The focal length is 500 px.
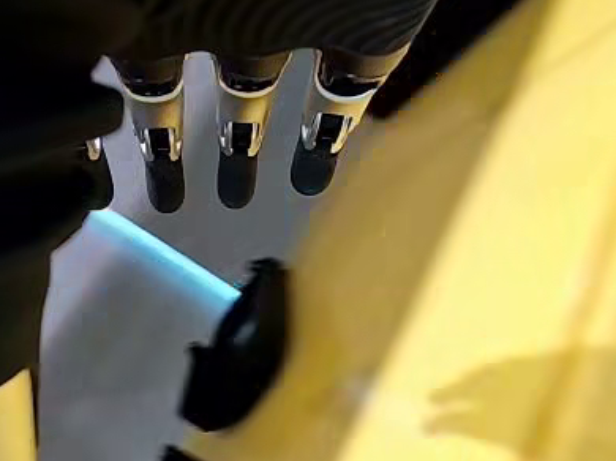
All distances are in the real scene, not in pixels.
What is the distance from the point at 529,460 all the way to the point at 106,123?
17.9cm

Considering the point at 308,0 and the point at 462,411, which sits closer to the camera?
the point at 308,0

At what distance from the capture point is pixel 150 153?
0.169 metres

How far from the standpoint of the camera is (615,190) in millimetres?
221

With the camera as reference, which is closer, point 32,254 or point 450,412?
point 32,254

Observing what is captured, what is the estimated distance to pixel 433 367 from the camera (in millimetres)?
245

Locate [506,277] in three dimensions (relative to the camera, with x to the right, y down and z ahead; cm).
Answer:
(8.6, 2.2, 24.2)

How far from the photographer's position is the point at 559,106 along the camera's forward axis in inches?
11.54

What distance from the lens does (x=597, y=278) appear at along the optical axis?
0.208 meters

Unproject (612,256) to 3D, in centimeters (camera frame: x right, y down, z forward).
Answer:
(11.1, 1.1, 21.2)

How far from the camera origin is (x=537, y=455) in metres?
0.180

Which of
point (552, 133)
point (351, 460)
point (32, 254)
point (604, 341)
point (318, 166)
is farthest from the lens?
point (552, 133)

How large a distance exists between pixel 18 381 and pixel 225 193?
143 mm

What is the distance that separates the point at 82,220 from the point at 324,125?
10.8cm

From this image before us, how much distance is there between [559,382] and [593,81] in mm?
161

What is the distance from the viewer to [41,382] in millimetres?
875

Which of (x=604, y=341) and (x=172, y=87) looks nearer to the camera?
(x=172, y=87)

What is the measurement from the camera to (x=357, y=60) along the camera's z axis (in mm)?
126

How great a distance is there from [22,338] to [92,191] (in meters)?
0.021

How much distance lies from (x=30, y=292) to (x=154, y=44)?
0.048m

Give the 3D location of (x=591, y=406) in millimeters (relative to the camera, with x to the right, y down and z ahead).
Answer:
(97, 62, 190)

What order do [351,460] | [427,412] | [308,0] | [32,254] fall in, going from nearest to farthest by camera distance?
[32,254] < [308,0] < [427,412] < [351,460]

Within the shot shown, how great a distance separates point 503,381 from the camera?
0.204 metres
